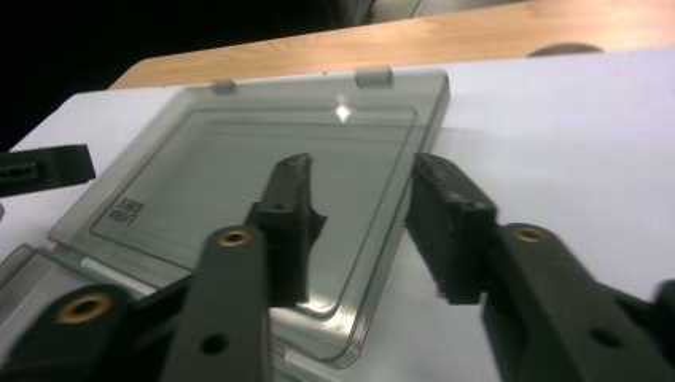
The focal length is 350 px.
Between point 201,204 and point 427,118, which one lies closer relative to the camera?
point 427,118

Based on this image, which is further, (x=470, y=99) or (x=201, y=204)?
(x=201, y=204)

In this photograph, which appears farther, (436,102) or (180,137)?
(180,137)

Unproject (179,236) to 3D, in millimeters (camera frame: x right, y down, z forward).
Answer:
(-95, 27, 208)

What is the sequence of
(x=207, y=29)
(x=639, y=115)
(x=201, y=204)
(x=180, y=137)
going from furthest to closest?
(x=207, y=29) > (x=180, y=137) > (x=201, y=204) > (x=639, y=115)

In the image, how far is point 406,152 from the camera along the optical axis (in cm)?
18.4

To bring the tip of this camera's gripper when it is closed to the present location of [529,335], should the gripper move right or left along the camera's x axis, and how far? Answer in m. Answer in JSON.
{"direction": "right", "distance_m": 0.023}

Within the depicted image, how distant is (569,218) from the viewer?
0.133m

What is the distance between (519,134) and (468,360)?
0.107m

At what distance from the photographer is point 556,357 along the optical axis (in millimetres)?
50

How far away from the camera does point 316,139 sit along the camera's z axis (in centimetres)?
22.0

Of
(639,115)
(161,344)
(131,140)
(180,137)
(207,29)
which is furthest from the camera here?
(207,29)

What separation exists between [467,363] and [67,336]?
0.369 feet

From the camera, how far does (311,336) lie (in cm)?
13.7

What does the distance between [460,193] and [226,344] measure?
5.9 centimetres

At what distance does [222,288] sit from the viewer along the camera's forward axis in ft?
0.199

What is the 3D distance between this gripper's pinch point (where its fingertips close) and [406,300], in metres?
0.046

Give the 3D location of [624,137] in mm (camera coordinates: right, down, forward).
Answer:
(122, -23, 145)

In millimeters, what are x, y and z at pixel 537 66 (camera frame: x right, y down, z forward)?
(111, -70, 189)

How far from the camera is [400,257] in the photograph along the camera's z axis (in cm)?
14.9

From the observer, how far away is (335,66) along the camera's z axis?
1.012ft

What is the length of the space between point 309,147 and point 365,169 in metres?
0.046

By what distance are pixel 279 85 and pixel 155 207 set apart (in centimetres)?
13.1

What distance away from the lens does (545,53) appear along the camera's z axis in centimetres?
22.3

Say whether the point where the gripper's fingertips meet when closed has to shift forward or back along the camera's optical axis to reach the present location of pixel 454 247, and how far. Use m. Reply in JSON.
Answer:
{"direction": "back", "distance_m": 0.036}

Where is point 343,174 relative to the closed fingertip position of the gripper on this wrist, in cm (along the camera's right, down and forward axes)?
(-0.5, -1.8, 7.9)

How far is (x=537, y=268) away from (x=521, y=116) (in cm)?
13.1
